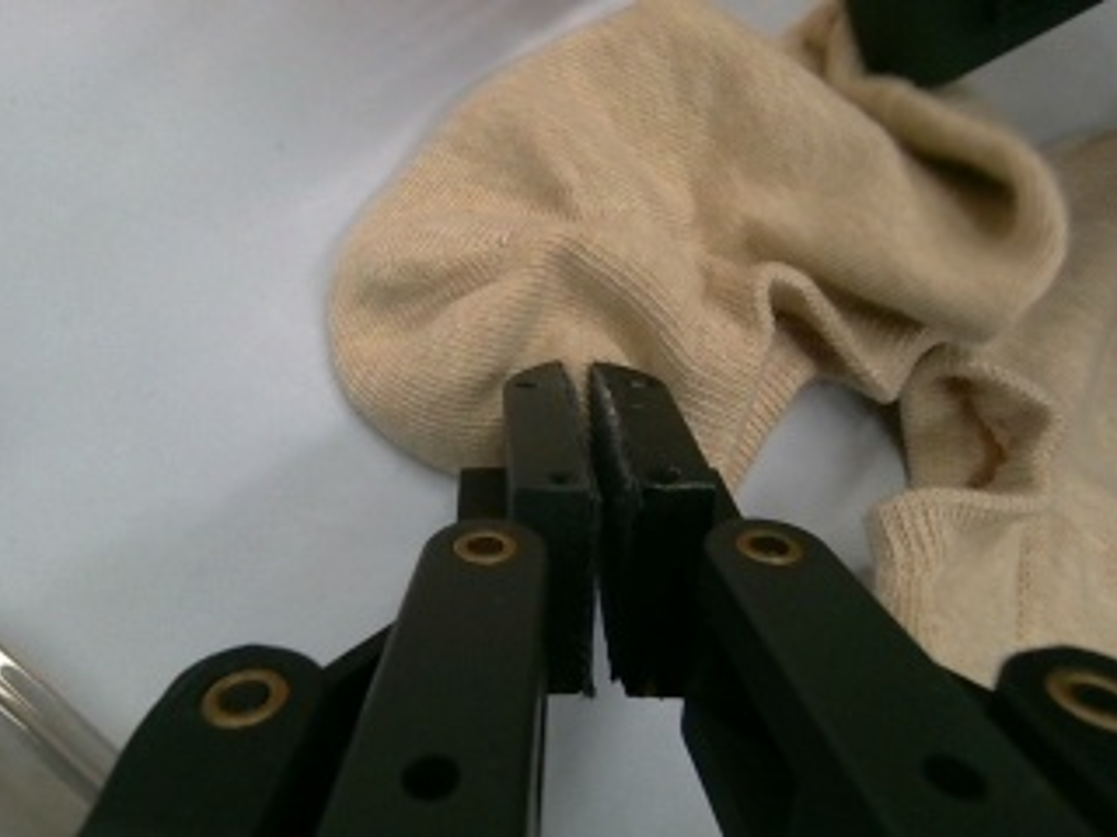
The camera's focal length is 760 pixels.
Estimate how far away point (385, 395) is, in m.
0.104
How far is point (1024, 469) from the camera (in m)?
0.111
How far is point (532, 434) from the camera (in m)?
0.082
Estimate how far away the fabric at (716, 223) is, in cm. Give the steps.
Real span ≈ 10.2 cm
Endpoints: (365, 412), (944, 102)
Span in pixels = √((944 − 365)² + (412 − 102)²) = 657 px
Depth = focal length × real span ÷ span in pixels = 760 × 10.2 ÷ 657 = 11.8 cm
